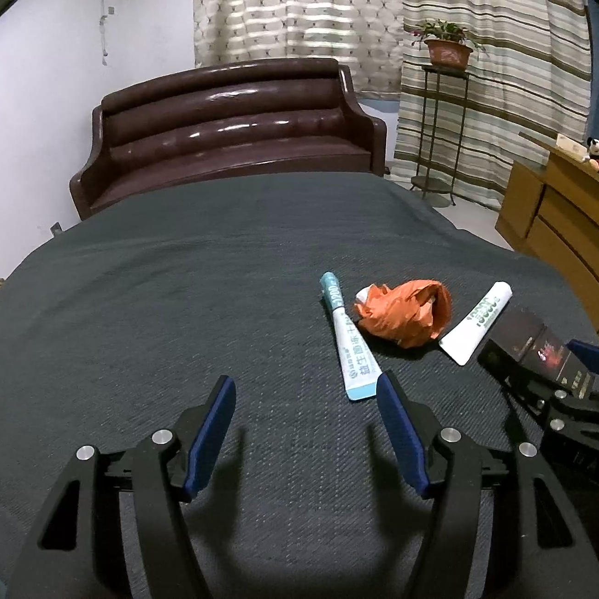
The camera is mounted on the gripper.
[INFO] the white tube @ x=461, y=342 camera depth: 168 mm
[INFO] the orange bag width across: 39 mm
